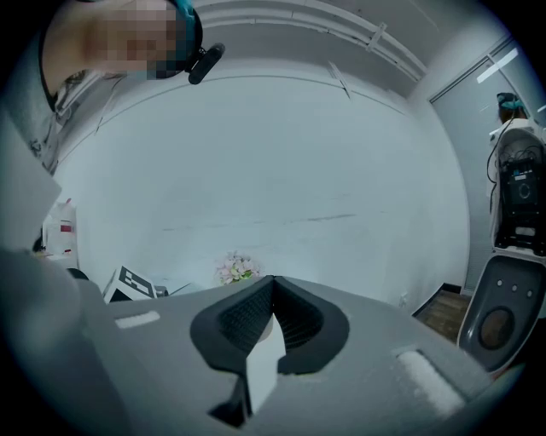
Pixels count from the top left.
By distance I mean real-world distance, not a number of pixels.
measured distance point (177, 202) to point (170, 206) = 1.7 in
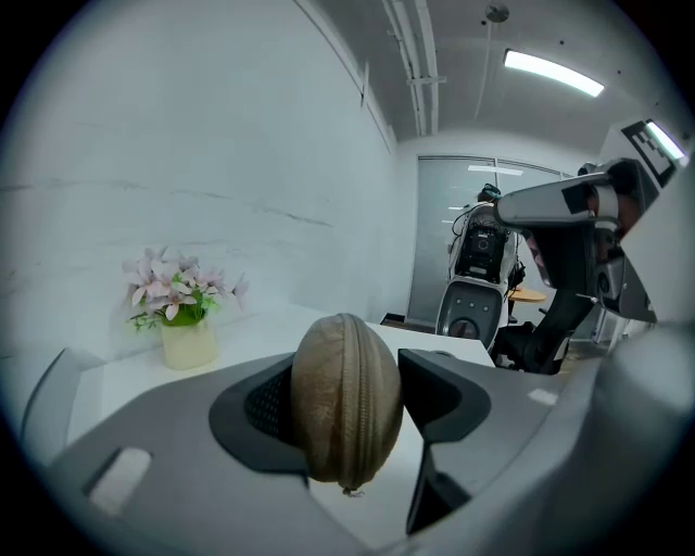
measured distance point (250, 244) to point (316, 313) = 10.7 in
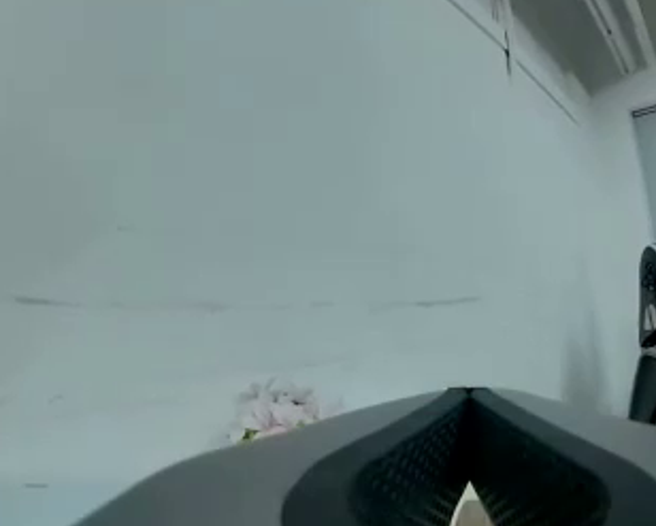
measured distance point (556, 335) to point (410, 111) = 39.4 in
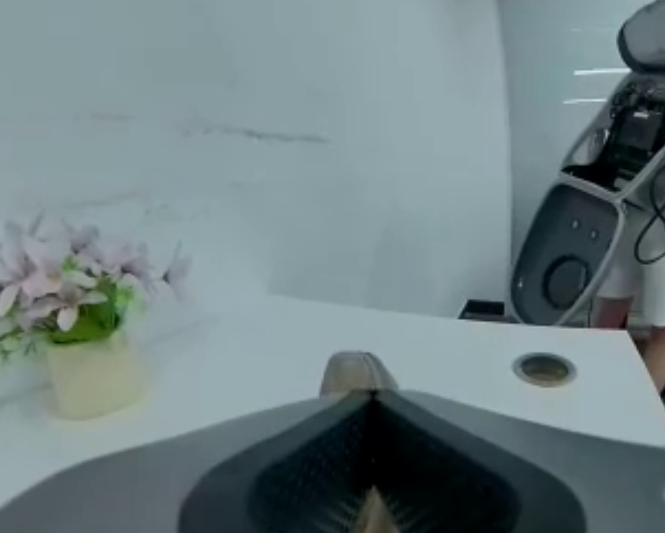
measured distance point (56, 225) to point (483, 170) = 81.4 in
